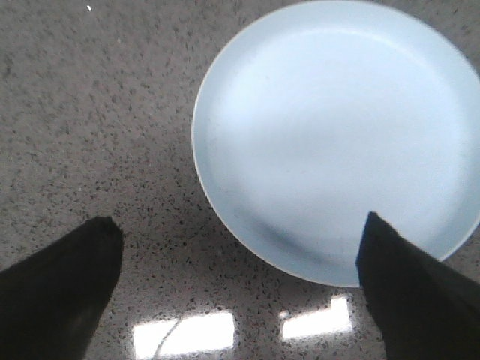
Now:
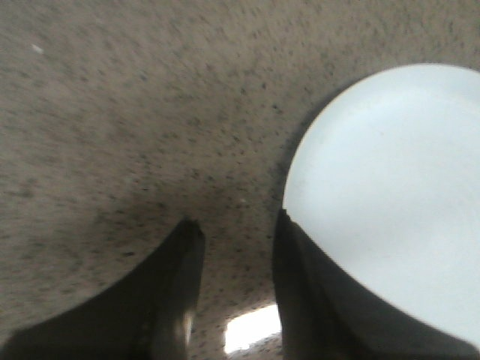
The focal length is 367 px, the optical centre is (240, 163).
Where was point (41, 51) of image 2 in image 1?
out of view
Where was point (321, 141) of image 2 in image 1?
moved
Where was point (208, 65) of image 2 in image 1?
out of view
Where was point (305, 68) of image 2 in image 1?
out of view
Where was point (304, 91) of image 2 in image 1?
out of view
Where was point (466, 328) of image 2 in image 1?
out of view
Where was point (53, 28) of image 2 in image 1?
out of view
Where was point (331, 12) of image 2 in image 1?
out of view
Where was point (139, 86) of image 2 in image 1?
out of view
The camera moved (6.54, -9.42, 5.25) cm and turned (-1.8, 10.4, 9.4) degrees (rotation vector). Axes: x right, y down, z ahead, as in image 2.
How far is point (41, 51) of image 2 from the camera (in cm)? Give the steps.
In image 1: out of view, so can't triangulate
Estimated depth ~ 21.2 cm
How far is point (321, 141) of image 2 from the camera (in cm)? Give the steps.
In image 1: it moved, so can't triangulate
Estimated depth ~ 20.3 cm
